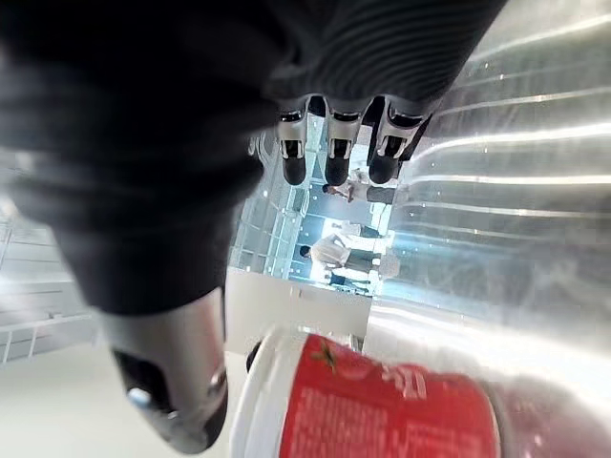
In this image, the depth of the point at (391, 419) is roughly 0.077 m.
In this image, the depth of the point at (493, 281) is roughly 0.136 m.
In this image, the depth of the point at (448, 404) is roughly 0.081 m.
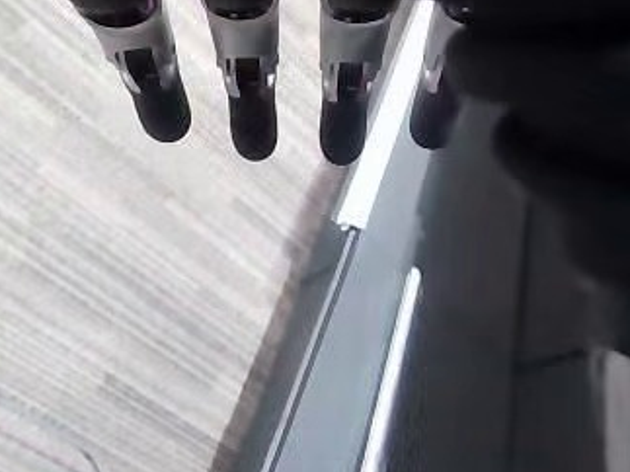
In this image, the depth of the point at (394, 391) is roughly 0.617 m.
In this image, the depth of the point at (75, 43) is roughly 0.739 m.
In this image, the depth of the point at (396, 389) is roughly 0.620 m.
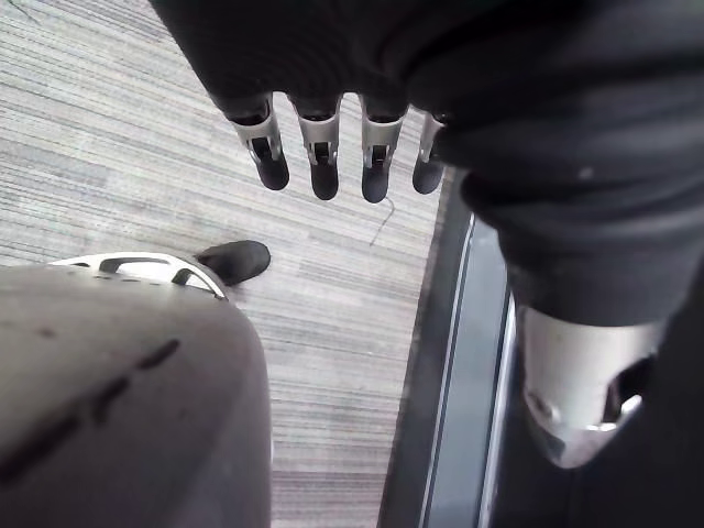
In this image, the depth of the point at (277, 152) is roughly 0.151 m.
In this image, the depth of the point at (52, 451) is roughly 0.077 m.
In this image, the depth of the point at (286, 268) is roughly 0.604 m.
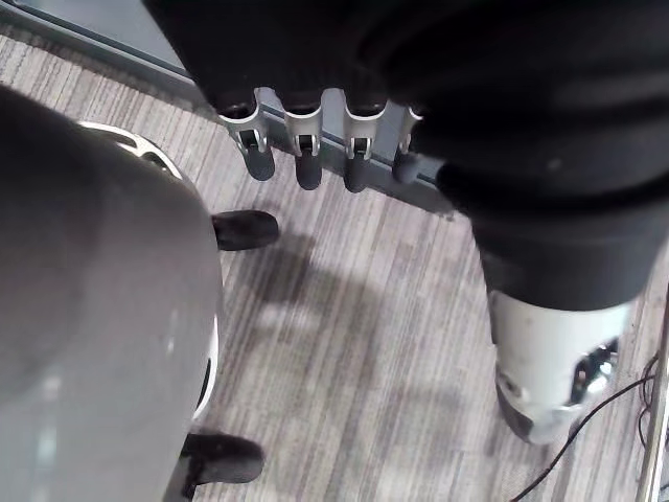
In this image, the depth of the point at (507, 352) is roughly 0.101 m.
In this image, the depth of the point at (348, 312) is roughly 0.628 m.
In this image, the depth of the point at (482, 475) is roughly 0.695 m.
